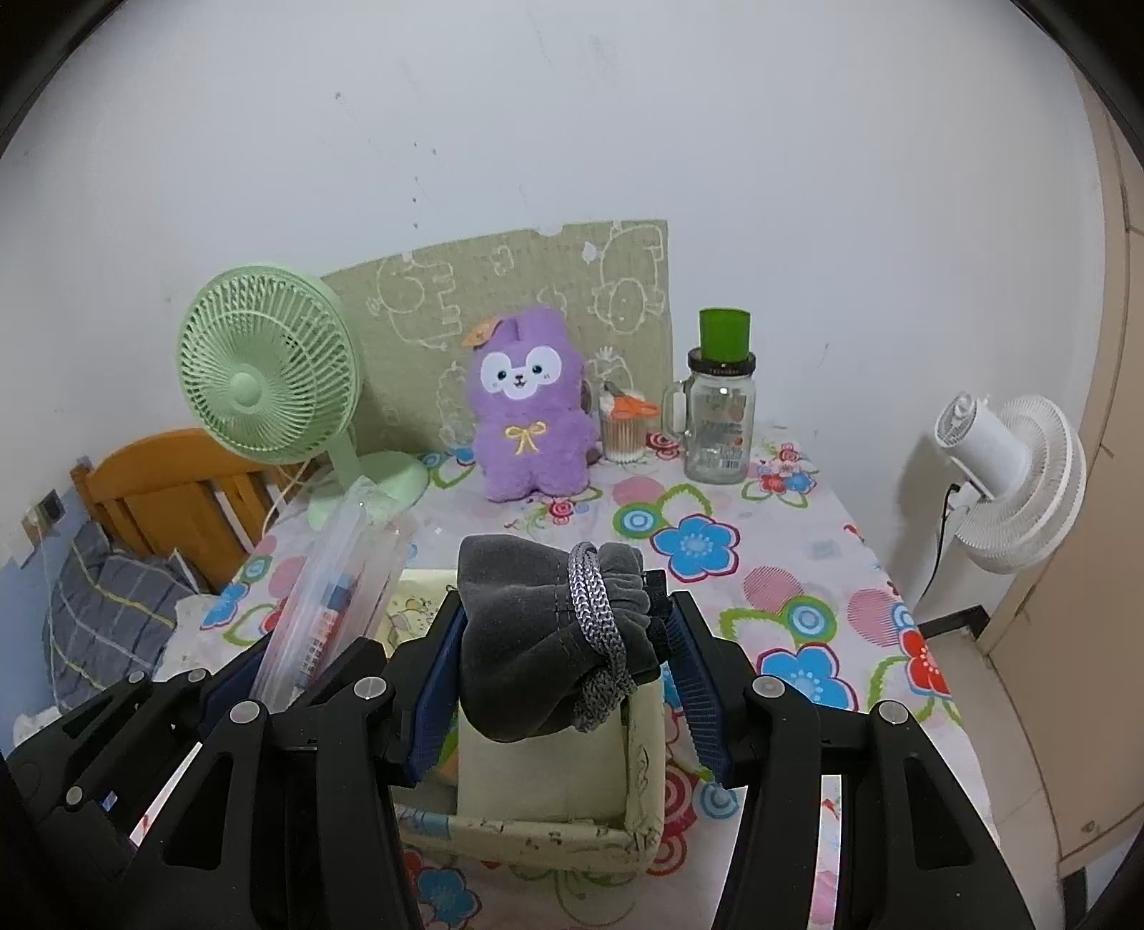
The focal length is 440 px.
Operator: Determine the physical width of the purple plush toy at (x=534, y=431). Report lengths in centimetres.
Robot: 12.1
Operator: The purple plush toy at (x=534, y=431) and the floral cloth at (x=768, y=554): which is further from the camera?
Robot: purple plush toy
Operator: How far off is the grey drawstring pouch at (x=526, y=654) from whoever took this picture, in centimetres?
Robot: 9.6
